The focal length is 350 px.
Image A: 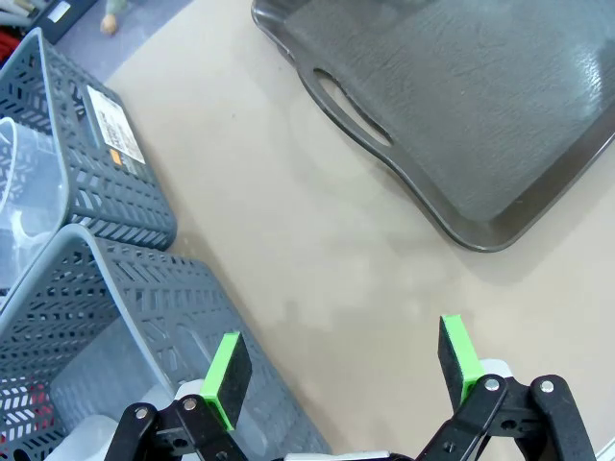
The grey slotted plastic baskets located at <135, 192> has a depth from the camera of 23.6cm.
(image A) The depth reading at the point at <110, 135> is 24.5cm.
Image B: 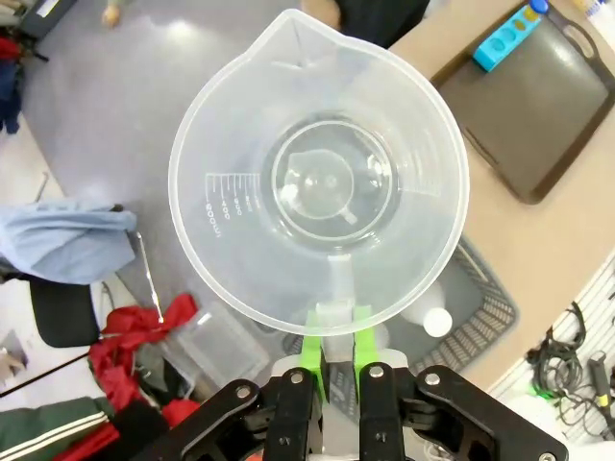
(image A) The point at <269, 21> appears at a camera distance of 26.2cm.
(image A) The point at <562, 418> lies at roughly 6.6cm from the camera.
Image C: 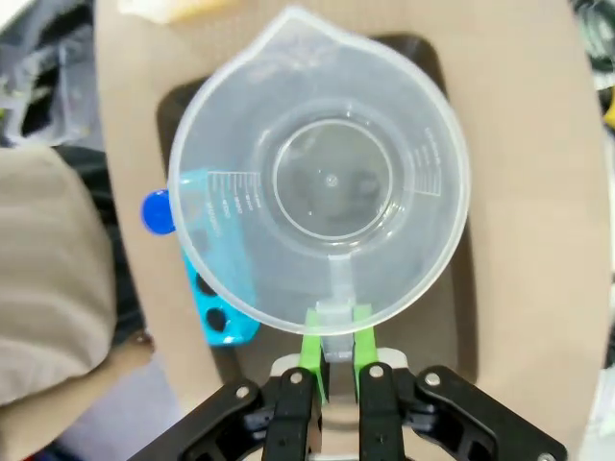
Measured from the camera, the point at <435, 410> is 9.1cm away.
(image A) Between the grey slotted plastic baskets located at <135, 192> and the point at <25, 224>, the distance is 9.9cm.
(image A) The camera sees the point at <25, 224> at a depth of 20.7cm.
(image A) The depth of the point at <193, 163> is 28.5cm.
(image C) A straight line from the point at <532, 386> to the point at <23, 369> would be 63.2cm long.
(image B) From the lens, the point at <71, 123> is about 165.7cm away.
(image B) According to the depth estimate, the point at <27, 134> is 171.8cm from the camera.
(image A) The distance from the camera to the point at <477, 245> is 20.1cm.
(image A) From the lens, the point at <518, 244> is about 22.0cm away.
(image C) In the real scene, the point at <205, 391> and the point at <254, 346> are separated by 10.7cm, point to point.
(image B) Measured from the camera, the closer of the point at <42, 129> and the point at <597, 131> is the point at <597, 131>.
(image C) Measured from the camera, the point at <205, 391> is 40.9cm away.
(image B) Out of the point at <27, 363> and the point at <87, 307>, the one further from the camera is the point at <27, 363>.
